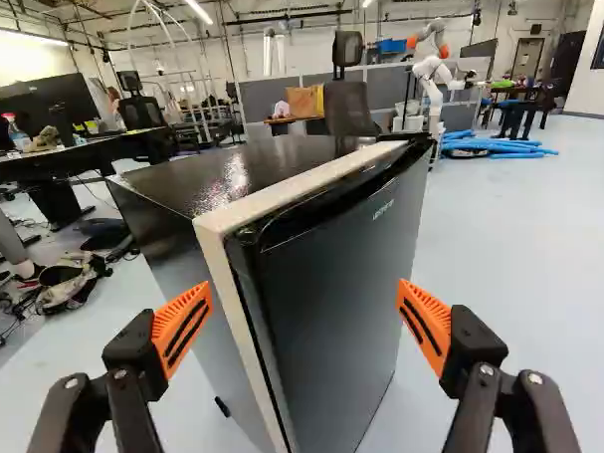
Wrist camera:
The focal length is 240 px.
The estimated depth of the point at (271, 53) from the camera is 359.9 cm.
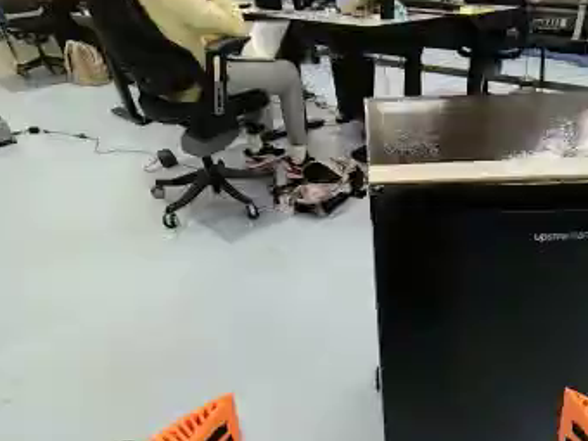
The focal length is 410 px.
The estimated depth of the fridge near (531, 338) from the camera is 53.0 cm.
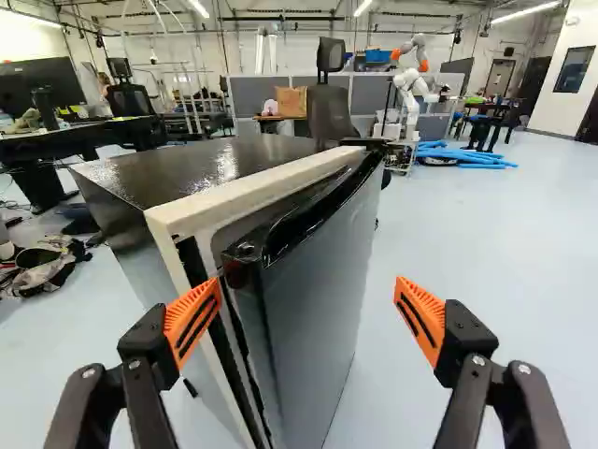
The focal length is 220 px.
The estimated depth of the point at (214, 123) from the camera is 529.3 cm.
